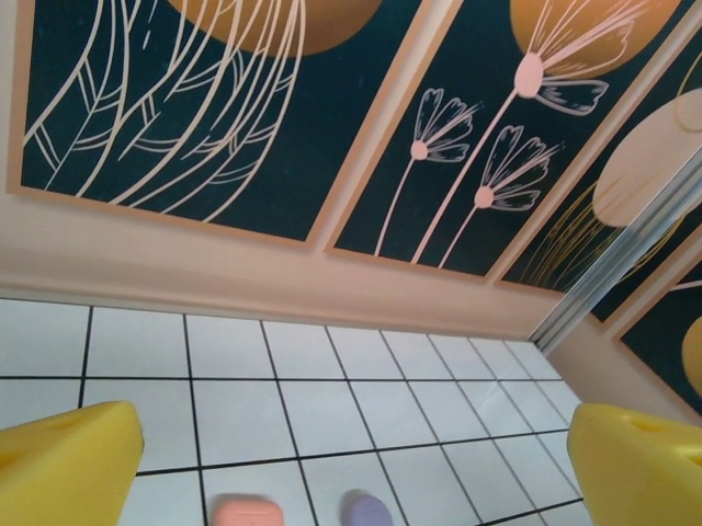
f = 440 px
- the spot at pixel (596,465) z distance from camera: 8.4 cm
- less depth (the spot at pixel (318,284) vs the spot at pixel (593,373)): the spot at pixel (318,284)
- the spot at pixel (656,431) distance to camera: 7.7 cm
- depth at the spot at pixel (643,316): 79.7 cm
